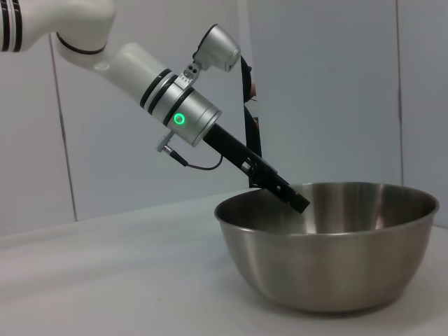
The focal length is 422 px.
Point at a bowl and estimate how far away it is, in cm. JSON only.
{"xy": [336, 267], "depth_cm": 35.0}
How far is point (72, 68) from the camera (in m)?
0.786
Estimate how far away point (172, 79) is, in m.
0.489
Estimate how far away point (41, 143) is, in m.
0.779
